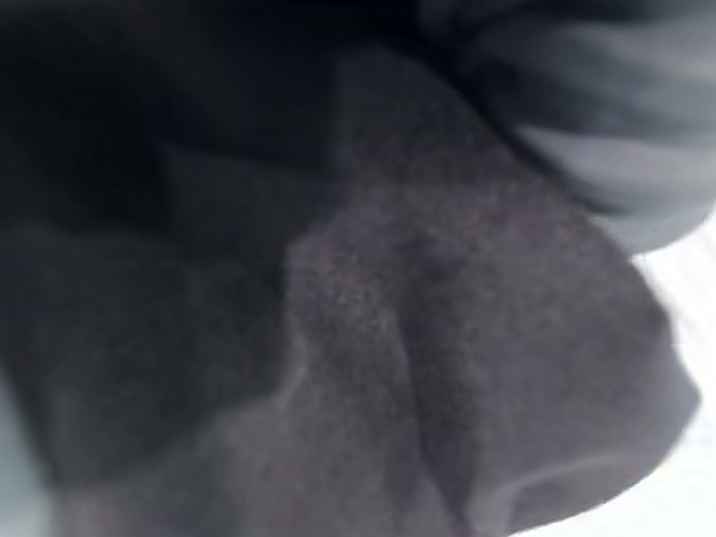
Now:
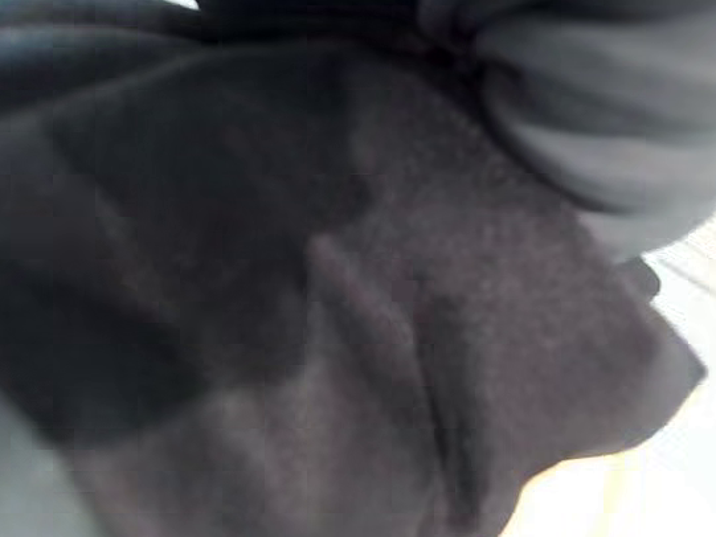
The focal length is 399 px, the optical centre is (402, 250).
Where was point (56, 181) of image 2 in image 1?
out of view
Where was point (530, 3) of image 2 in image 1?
on the gripper
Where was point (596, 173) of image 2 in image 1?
moved
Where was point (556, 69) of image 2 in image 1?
on the gripper
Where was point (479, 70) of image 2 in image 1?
on the gripper
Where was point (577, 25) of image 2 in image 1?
on the gripper
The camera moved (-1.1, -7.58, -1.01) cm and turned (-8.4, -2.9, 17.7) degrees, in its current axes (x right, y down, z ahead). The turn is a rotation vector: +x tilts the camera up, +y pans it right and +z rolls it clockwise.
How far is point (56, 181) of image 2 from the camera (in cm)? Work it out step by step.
In image 1: out of view, so can't triangulate
Depth by eye ≈ 7.4 cm
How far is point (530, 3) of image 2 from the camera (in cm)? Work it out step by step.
In image 1: it moves with the camera, so can't triangulate
Depth by eye ≈ 6.1 cm
